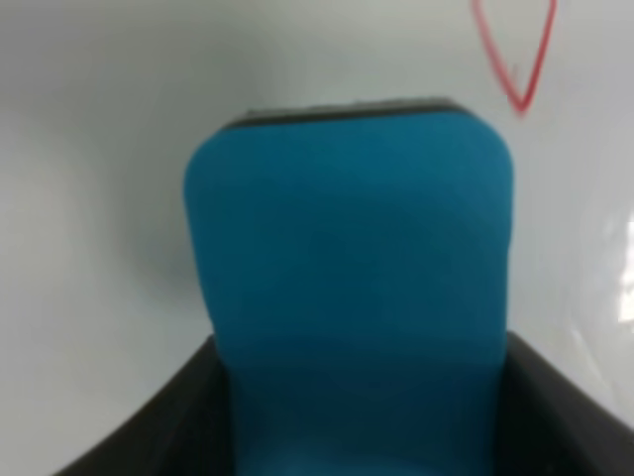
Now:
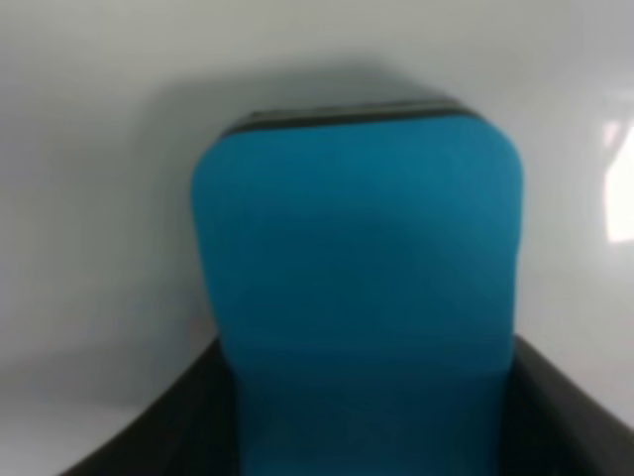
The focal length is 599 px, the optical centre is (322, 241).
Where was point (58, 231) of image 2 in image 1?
out of view
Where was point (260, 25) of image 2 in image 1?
out of view
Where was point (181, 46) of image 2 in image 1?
out of view
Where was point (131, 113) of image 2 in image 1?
out of view
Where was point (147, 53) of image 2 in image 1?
out of view
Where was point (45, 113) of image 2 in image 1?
out of view
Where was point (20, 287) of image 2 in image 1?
out of view
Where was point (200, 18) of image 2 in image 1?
out of view
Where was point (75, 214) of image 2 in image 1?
out of view
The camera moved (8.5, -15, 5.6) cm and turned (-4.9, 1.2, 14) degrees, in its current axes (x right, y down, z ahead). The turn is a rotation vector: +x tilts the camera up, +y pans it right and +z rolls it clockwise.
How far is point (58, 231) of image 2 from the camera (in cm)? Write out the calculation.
Match in image 1: out of view, so can't triangulate
Depth ≈ 11.7 cm
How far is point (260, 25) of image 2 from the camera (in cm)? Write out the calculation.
Match in image 1: out of view, so can't triangulate
Depth ≈ 10.9 cm
